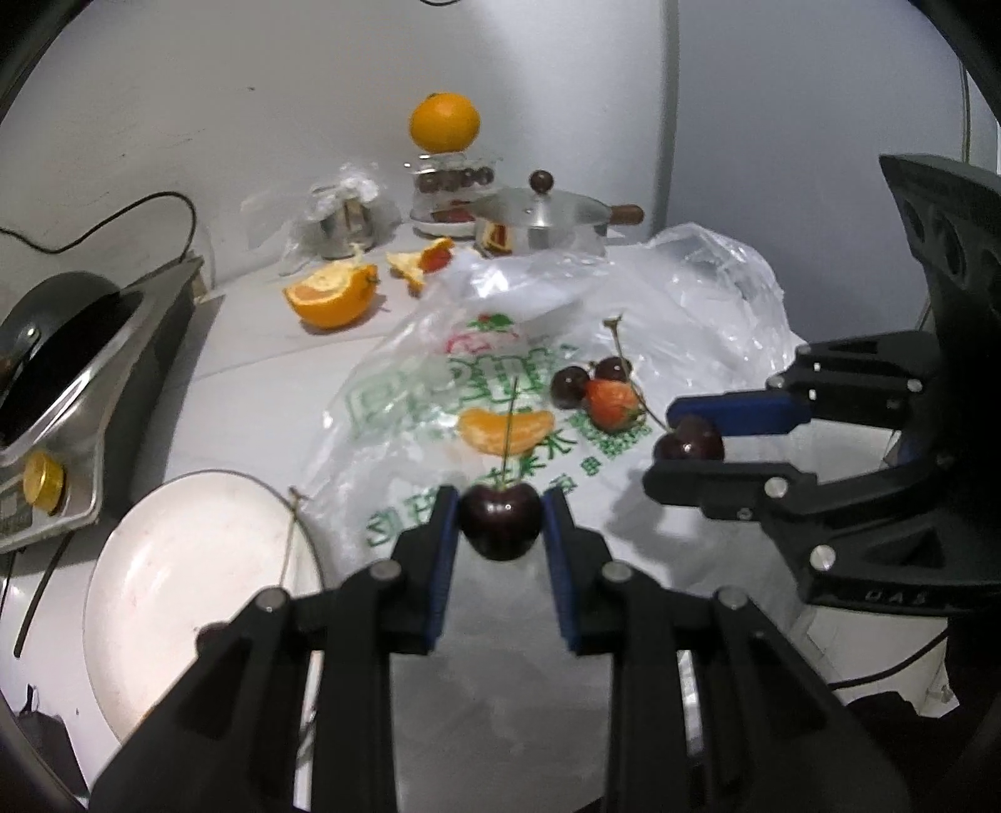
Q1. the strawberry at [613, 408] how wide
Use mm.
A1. 31 millimetres.

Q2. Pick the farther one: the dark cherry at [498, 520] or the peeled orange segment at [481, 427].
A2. The peeled orange segment.

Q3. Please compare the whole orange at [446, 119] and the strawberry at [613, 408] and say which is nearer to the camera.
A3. The strawberry.

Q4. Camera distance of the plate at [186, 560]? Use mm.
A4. 158 millimetres.

